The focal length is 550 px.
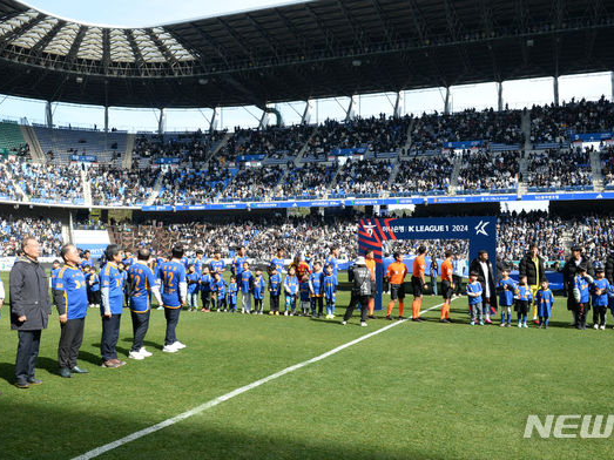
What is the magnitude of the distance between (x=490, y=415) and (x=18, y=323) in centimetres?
577

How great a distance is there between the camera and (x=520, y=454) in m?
4.93

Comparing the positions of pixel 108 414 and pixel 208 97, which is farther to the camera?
pixel 208 97

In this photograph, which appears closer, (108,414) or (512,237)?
(108,414)

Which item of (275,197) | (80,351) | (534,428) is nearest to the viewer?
(534,428)

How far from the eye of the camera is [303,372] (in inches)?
319

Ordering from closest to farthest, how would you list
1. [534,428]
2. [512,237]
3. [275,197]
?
[534,428] < [512,237] < [275,197]

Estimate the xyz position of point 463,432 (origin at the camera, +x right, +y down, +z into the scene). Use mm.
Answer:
(1536, 1999, 5480)

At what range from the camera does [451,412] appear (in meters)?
6.16

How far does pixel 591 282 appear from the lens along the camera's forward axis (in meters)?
13.2

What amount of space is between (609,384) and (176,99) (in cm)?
5312

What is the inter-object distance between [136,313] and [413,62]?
4027 cm

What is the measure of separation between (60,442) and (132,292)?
3999 mm

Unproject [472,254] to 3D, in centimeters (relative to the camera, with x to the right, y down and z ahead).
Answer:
(568, 83, 1913)

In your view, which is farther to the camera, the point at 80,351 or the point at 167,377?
the point at 80,351

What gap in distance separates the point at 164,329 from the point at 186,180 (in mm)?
40575

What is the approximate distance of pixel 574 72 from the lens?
45937mm

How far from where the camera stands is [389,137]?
49.3m

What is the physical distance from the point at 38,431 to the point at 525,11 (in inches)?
1540

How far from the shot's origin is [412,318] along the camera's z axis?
14.6 m

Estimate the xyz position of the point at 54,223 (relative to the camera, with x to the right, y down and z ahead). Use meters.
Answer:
(-23.40, -0.60, 49.37)

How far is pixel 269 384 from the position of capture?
24.1 ft

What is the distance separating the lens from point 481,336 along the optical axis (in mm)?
12000
